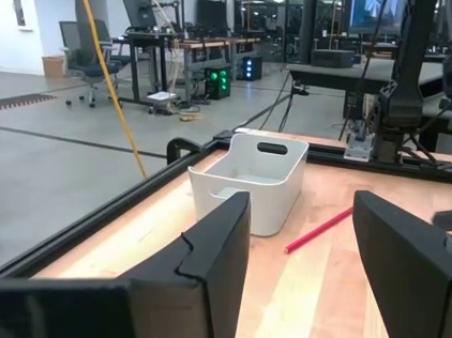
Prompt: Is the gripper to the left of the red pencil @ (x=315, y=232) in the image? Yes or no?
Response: Yes

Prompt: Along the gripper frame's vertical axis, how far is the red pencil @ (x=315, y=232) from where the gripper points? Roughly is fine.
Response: 22 centimetres down

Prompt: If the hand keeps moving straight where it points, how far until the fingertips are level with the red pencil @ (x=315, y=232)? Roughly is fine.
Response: 32 centimetres

